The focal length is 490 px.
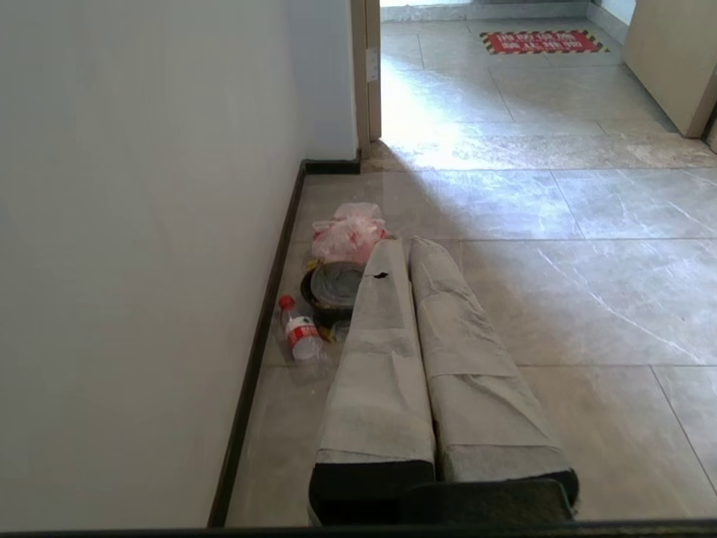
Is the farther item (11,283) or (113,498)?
(113,498)

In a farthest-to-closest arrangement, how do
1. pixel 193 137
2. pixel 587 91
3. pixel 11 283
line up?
pixel 587 91 > pixel 193 137 > pixel 11 283

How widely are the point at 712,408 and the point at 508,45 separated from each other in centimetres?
220.6

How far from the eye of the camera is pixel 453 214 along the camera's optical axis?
1.35 meters

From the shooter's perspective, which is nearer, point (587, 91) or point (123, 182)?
point (123, 182)

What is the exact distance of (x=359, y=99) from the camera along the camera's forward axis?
4.828 feet

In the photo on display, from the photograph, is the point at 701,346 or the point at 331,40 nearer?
the point at 701,346

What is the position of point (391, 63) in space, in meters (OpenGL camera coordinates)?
(0.163, 0.999, -2.374)

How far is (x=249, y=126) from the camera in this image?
36.72 inches

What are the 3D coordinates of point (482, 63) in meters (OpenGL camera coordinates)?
(0.598, 0.988, -2.341)

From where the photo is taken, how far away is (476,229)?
129.2 cm

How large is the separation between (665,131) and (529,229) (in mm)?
854

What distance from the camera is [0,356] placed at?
32.8 cm

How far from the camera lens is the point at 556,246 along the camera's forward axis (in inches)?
48.11

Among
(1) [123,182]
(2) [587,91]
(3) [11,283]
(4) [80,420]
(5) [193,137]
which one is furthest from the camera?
(2) [587,91]

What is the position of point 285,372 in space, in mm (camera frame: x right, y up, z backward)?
(-141, -202, -950)

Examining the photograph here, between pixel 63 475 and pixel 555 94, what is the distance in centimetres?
211.8

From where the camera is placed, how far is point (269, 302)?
41.74 inches

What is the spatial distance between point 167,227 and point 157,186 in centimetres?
5.2

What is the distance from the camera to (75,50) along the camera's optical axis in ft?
1.36

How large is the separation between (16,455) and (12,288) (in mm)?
118

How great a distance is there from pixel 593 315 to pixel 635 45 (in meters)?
1.66

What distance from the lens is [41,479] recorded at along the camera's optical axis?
36.7cm
